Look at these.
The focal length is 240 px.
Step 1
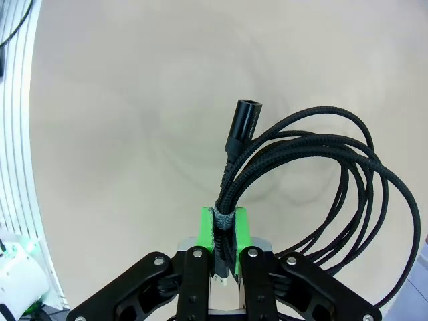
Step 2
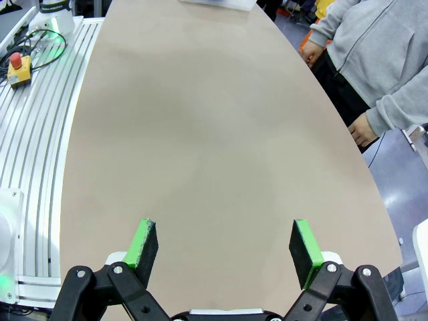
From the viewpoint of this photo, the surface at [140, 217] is 31cm away.
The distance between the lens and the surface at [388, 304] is 6cm.
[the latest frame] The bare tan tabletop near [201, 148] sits 40cm from the camera.
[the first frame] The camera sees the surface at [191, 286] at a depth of 8cm.
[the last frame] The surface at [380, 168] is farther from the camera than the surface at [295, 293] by 157cm.
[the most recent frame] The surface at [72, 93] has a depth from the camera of 58cm.
